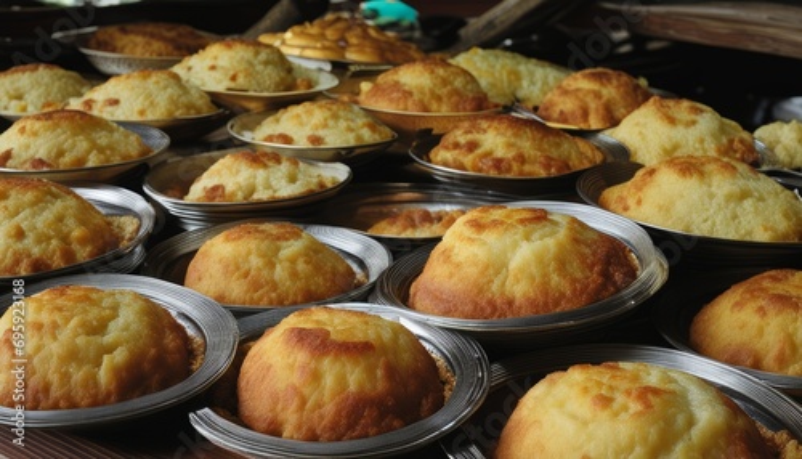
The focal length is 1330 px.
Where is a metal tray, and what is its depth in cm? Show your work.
Location: (541, 323)
Opposite edges: (371, 300), (666, 272)
Size in the image = sqrt((666 - 371)^2 + (300 - 272)^2) = 296 px
Actual size: about 19.5 cm
Distance = focal length * actual size / size in the image = 1330 * 19.5 / 296 = 87.6 cm
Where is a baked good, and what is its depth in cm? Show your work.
Location: (520, 265)
Opposite edges: (413, 281), (634, 257)
Size in the image = sqrt((634 - 413)^2 + (281 - 257)^2) = 222 px
Actual size: about 15.4 cm
Distance = focal length * actual size / size in the image = 1330 * 15.4 / 222 = 92.3 cm
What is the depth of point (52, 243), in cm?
98.9
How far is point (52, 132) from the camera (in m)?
1.18
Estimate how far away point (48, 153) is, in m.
1.16
